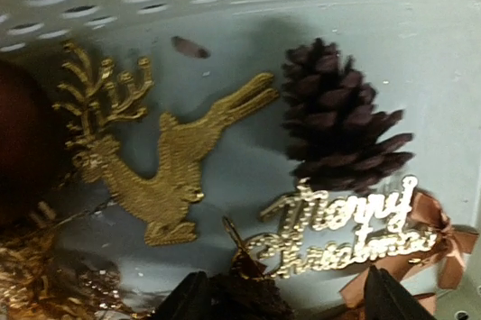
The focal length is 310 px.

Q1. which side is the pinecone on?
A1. Right.

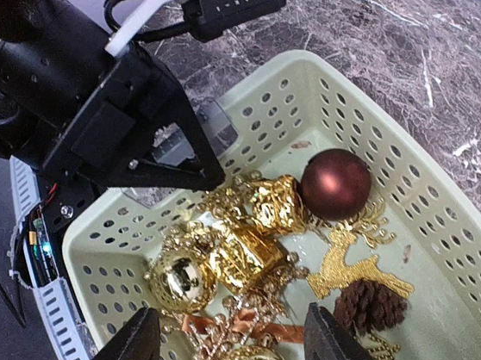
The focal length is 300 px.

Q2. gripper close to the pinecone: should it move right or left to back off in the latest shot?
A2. Left.

